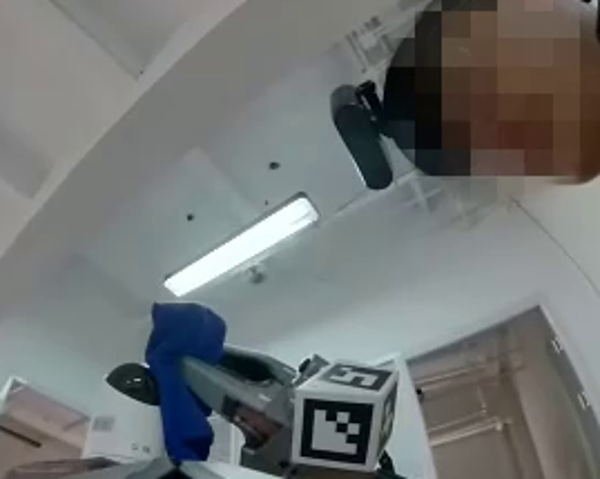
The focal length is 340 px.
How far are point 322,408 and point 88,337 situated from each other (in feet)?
11.43

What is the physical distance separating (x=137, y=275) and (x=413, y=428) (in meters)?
2.89

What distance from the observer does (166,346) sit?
29.7 cm

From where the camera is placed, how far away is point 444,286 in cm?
255.7

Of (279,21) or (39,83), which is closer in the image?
(279,21)

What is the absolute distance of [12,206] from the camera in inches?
91.16

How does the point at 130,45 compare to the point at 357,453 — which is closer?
the point at 357,453

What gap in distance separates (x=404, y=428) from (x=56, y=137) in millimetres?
3177

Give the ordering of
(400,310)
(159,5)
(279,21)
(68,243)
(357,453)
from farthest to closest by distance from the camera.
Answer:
(400,310)
(159,5)
(68,243)
(279,21)
(357,453)

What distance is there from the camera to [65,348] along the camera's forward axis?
2551 mm

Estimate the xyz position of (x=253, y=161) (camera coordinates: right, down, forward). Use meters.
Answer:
(-0.349, -0.622, 2.697)

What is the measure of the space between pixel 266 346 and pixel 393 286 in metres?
1.19

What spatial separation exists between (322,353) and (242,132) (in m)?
1.80

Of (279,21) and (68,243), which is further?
(68,243)

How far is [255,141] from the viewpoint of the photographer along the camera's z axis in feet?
8.51

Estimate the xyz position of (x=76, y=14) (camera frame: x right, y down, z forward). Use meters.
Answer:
(-1.283, -1.556, 1.721)

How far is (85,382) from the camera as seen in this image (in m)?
2.57

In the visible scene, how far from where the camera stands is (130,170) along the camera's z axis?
3.126 feet

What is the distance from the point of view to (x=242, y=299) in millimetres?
3504

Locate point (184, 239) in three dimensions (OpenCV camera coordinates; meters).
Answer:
(-1.084, -0.021, 3.098)

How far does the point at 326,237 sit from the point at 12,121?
2936 mm

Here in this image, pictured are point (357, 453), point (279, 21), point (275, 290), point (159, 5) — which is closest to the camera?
point (357, 453)

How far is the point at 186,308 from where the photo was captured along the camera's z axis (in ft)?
1.07
